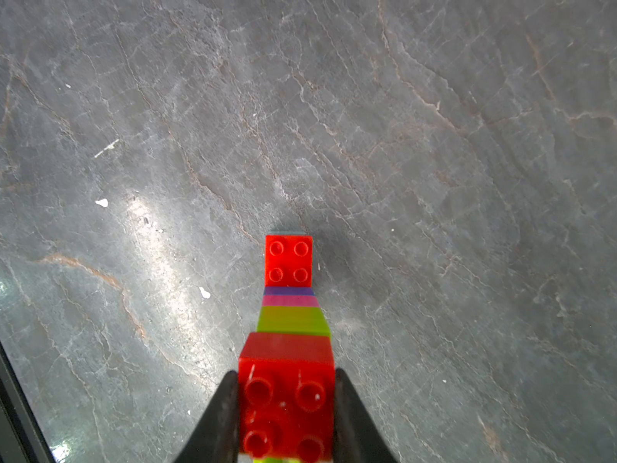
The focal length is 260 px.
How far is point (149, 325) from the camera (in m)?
0.233
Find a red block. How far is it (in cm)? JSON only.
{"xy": [288, 248], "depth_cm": 17.6}
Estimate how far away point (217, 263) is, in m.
0.231
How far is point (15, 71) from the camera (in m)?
0.224
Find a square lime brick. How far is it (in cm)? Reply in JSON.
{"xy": [288, 320], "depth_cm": 11.8}
